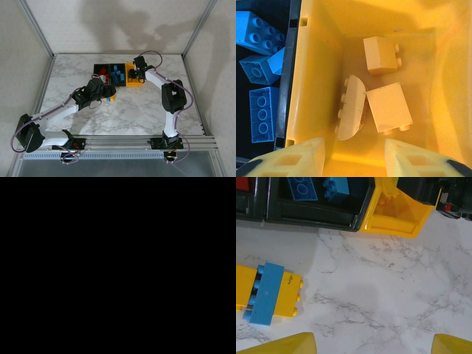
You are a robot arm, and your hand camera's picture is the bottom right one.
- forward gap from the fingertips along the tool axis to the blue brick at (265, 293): 10 centimeters
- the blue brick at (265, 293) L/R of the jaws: left
